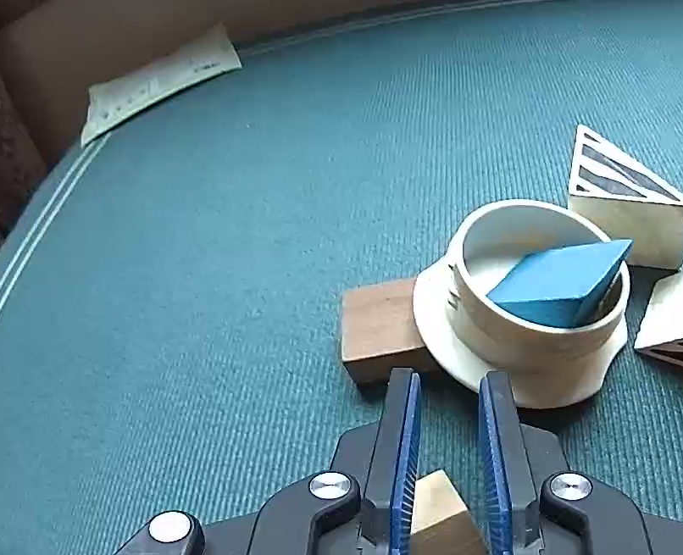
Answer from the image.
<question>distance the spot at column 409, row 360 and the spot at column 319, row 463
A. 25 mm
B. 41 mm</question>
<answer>B</answer>
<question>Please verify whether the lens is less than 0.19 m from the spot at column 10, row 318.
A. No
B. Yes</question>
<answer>A</answer>
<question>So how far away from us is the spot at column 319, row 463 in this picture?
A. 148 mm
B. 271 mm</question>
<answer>A</answer>
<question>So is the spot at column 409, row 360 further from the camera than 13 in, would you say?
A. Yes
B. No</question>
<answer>B</answer>
